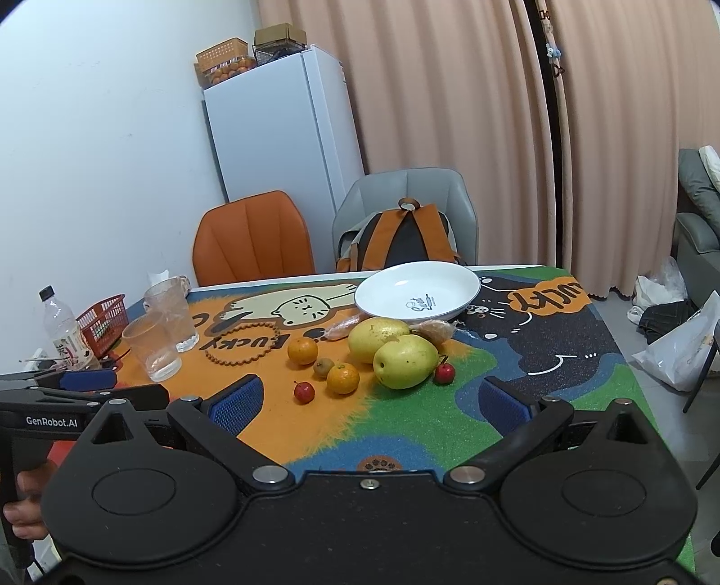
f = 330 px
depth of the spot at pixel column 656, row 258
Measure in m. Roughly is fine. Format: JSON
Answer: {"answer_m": 1.47}
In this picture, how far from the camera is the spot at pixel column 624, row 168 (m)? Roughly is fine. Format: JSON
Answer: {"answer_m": 1.29}
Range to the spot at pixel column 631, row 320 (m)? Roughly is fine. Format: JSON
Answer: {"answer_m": 1.43}
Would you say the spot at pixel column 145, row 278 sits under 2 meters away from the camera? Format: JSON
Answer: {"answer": true}
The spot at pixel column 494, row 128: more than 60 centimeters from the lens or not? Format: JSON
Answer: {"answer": true}
